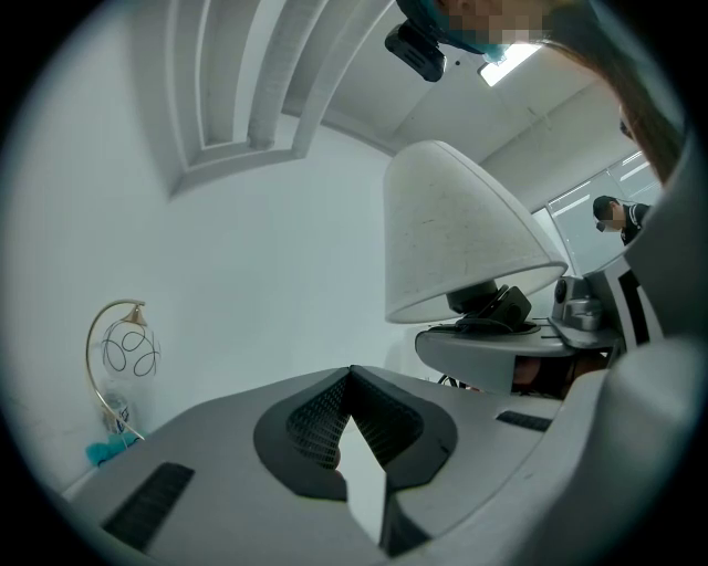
From where the picture was taken, pixel (342,333) is about 0.58 m away.
The range from the camera to pixel (356,165) is 0.95 m.
In camera coordinates, pixel (314,306) has a depth of 0.56 m.
The distance between the camera and pixel (454,373) comes out to 0.09 m.
The distance between the camera and pixel (485,264) comes out to 0.07 m.
Pixel (329,176) lies at a distance from pixel (356,165) of about 0.29 m.
Pixel (329,180) lies at roughly 0.78 m from the camera.
